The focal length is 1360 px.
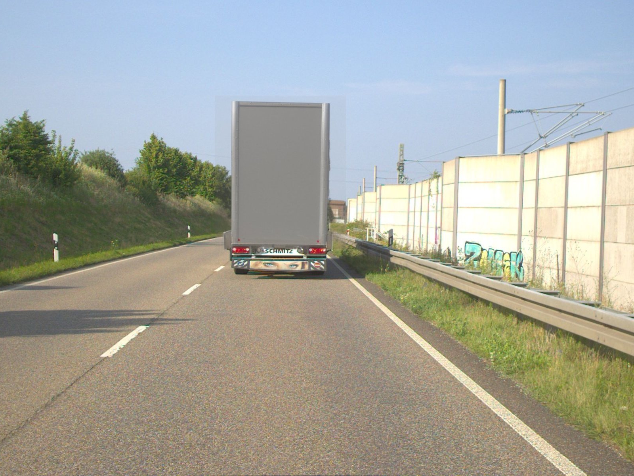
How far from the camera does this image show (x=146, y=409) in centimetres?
1090

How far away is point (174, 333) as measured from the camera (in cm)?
1764

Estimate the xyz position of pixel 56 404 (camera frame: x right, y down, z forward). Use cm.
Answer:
(-210, 133, 1090)

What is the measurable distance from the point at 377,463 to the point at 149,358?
6410 millimetres

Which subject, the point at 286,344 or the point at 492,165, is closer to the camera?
the point at 286,344

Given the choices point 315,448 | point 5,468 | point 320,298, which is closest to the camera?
point 5,468

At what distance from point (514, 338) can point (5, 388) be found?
261 inches

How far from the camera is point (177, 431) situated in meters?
9.68

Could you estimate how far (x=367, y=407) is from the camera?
11.0 metres

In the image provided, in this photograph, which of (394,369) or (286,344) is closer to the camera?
(394,369)

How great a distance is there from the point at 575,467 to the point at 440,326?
10.7 m

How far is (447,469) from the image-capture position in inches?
326

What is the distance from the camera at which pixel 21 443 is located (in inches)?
360

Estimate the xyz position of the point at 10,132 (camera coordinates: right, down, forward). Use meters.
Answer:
(-15.09, -5.18, 66.68)

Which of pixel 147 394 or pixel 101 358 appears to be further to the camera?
pixel 101 358

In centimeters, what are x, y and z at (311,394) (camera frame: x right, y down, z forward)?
(-5, 135, 1182)

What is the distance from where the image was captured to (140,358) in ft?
47.8

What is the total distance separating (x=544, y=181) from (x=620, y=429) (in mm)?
40371

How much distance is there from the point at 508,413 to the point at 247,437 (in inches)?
93.5

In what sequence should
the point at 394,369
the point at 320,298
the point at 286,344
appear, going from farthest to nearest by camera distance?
the point at 320,298, the point at 286,344, the point at 394,369

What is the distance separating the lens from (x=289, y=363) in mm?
14223

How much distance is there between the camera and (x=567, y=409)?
10669 mm

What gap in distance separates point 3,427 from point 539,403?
437 centimetres
